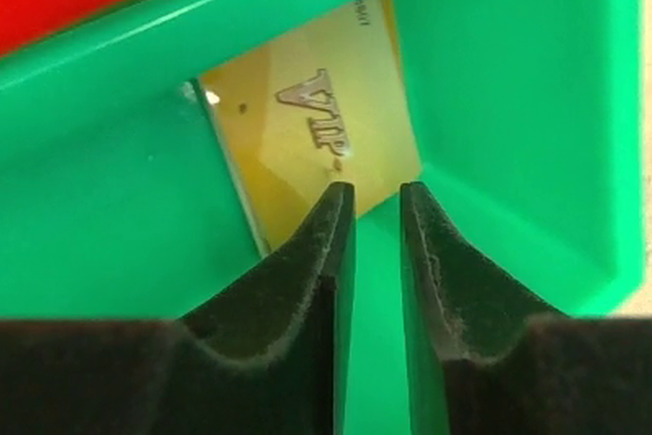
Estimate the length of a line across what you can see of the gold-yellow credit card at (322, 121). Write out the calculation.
True size ≈ 5.4 cm
Endpoints: (229, 157), (403, 90)
Size in pixels = √((403 - 229)² + (157 - 90)²) = 186 px
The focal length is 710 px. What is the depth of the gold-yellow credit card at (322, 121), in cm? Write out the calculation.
Depth = focal length · true size / size in pixels = 710 · 5.4 / 186 = 20.6 cm
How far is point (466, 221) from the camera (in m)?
0.199
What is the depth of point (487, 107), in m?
0.182
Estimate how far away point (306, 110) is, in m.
0.194
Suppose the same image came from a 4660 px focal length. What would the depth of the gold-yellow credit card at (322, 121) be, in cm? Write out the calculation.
Depth = focal length · true size / size in pixels = 4660 · 5.4 / 186 = 135.3 cm
